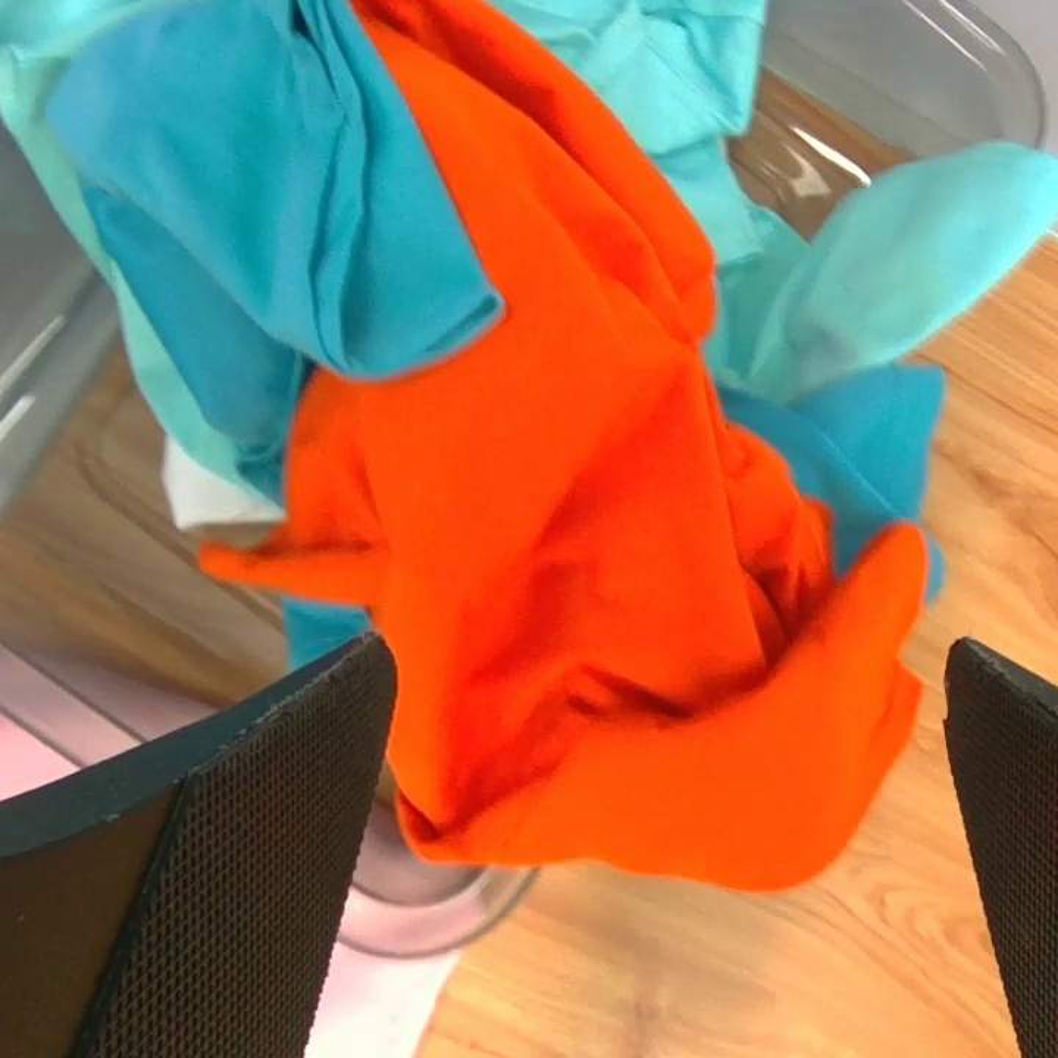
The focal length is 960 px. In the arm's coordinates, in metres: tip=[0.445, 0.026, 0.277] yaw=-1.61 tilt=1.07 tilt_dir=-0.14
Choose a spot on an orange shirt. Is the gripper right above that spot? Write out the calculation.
Orange shirt: pixel (601, 551)
Where the gripper would land: (585, 687)
Error right in the picture ≈ 0.004 m
Error up in the picture ≈ 0.038 m
Picture right, in the arm's axes = (cos(yaw), sin(yaw)) = (cos(-1.61), sin(-1.61)) = (-0.039, -0.999)
Picture up, in the arm's axes = (-sin(yaw), cos(yaw)) = (0.999, -0.039)
Move = error right × picture right + error up × picture up = 0.004 × (-0.039, -0.999) + 0.038 × (0.999, -0.039) = (0.038, -0.005) m
Target = tip + move = (0.445, 0.026) + (0.038, -0.005) = (0.483, 0.021) m
Distance to move = √(0.038² + (-0.005)²) = 0.038 m
Lined up (within 0.02 m)? 0.038 ≥ 0.02, so no
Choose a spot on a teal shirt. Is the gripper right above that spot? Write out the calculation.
Teal shirt: pixel (271, 199)
Where the gripper would land: (585, 687)
Error right in the picture ≈ -0.091 m
Error up in the picture ≈ 0.125 m
Picture right, in the arm's axes = (cos(yaw), sin(yaw)) = (cos(-1.61), sin(-1.61)) = (-0.039, -0.999)
Picture up, in the arm's axes = (-sin(yaw), cos(yaw)) = (0.999, -0.039)
Move = error right × picture right + error up × picture up = -0.091 × (-0.039, -0.999) + 0.125 × (0.999, -0.039) = (0.128, 0.086) m
Target = tip + move = (0.445, 0.026) + (0.128, 0.086) = (0.573, 0.112) m
Distance to move = √(0.128² + 0.086²) = 0.154 m
Lined up (within 0.02 m)? 0.154 ≥ 0.02, so no
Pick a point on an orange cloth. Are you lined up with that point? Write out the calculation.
Orange cloth: pixel (667, 661)
Where the gripper would land: (585, 687)
Error right in the picture ≈ 0.024 m
Error up in the picture ≈ 0.007 m
Picture right, in the arm's axes = (cos(yaw), sin(yaw)) = (cos(-1.61), sin(-1.61)) = (-0.039, -0.999)
Picture up, in the arm's axes = (-sin(yaw), cos(yaw)) = (0.999, -0.039)
Move = error right × picture right + error up × picture up = 0.024 × (-0.039, -0.999) + 0.007 × (0.999, -0.039) = (0.006, -0.024) m
Target = tip + move = (0.445, 0.026) + (0.006, -0.024) = (0.451, 0.002) m
Distance to move = √(0.006² + (-0.024)²) = 0.025 m
Lined up (within 0.02 m)? 0.025 ≥ 0.02, so no
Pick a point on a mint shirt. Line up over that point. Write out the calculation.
Mint shirt: pixel (888, 254)
Where the gripper would land: (585, 687)
Error right in the picture ≈ 0.116 m
Error up in the picture ≈ 0.169 m
Picture right, in the arm's axes = (cos(yaw), sin(yaw)) = (cos(-1.61), sin(-1.61)) = (-0.039, -0.999)
Picture up, in the arm's axes = (-sin(yaw), cos(yaw)) = (0.999, -0.039)
Move = error right × picture right + error up × picture up = 0.116 × (-0.039, -0.999) + 0.169 × (0.999, -0.039) = (0.164, -0.122) m
Target = tip + move = (0.445, 0.026) + (0.164, -0.122) = (0.609, -0.096) m
Distance to move = √(0.164² + (-0.122)²) = 0.204 m
Lined up before the move (within 0.02 m)? 0.204 ≥ 0.02, so no
